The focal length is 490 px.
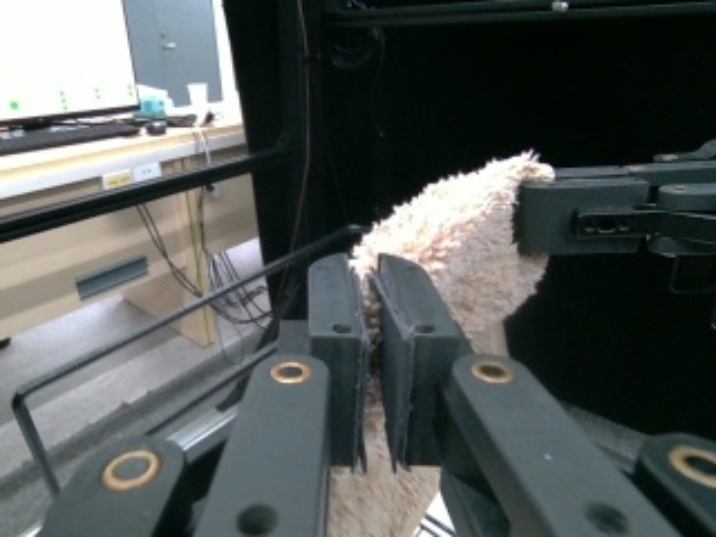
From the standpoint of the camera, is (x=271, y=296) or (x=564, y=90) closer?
(x=564, y=90)

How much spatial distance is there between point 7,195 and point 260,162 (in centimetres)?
59.1

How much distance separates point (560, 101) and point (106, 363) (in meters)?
1.545

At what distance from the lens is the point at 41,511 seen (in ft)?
3.535

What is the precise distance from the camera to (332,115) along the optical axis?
1.338 metres

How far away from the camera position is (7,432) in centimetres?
128.6

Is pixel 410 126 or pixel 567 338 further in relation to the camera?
pixel 410 126

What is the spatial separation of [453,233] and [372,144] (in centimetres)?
129.1

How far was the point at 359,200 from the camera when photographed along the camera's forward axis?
1.461 meters

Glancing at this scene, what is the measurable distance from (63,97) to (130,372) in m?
0.890

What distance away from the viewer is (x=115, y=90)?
1.501 m

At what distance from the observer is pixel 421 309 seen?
0.289ft

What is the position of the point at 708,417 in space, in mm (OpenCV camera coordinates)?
(735, 315, 1090)

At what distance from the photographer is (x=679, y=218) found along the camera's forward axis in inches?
6.15

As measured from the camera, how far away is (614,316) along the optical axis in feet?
3.647

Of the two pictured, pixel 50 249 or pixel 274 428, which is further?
pixel 50 249

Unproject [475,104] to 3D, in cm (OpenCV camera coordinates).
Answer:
(27.2, -38.5, 116.5)

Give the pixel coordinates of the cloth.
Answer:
[448,240]
